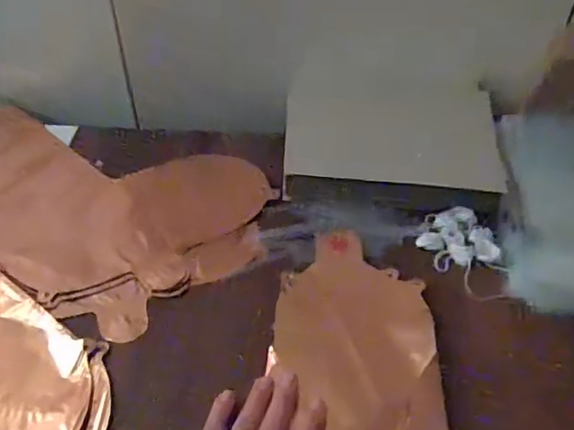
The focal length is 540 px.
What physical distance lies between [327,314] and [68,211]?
0.29 meters

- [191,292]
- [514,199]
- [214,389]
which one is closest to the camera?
[214,389]

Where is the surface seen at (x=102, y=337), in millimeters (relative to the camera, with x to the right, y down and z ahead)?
(-153, 102, 431)

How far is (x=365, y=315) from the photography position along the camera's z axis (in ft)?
1.51

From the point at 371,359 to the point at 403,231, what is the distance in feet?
0.47

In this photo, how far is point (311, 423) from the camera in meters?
0.38

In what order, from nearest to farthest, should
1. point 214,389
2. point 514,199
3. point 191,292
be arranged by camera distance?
point 214,389 → point 191,292 → point 514,199

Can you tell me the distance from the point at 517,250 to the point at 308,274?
183mm

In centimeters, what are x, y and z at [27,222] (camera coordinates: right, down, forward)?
(-27.0, 0.7, 53.8)

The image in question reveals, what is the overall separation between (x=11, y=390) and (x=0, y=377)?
1.6 cm

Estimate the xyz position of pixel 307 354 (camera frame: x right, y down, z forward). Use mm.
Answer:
(16, 112, 431)

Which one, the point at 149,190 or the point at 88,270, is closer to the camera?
the point at 88,270

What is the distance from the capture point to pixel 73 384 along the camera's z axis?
0.40 m

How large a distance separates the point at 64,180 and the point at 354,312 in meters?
0.34

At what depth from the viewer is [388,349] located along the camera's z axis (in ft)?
1.43

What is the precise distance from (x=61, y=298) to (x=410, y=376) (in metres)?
0.30

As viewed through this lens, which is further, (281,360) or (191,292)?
(191,292)

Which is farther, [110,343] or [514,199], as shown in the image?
[514,199]

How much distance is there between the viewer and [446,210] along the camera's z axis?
0.54m

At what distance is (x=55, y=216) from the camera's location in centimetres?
54.5

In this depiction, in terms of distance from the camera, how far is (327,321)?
0.46m

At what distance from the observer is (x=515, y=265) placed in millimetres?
497

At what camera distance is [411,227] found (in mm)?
530
